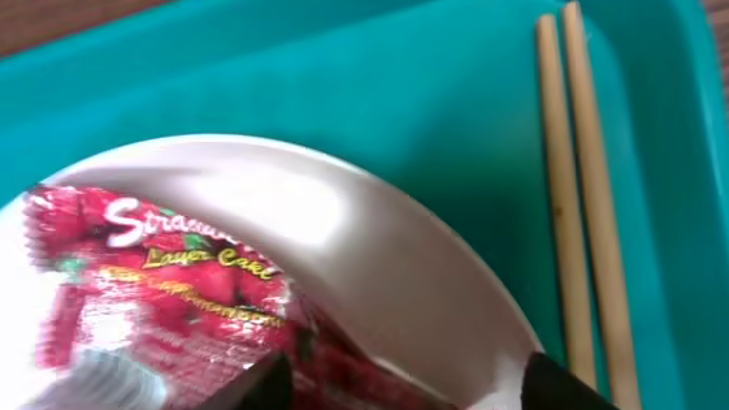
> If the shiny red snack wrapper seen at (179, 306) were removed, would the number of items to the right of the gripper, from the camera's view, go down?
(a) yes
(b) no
(b) no
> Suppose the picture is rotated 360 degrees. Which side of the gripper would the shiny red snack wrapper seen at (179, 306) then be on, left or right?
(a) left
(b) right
(a) left
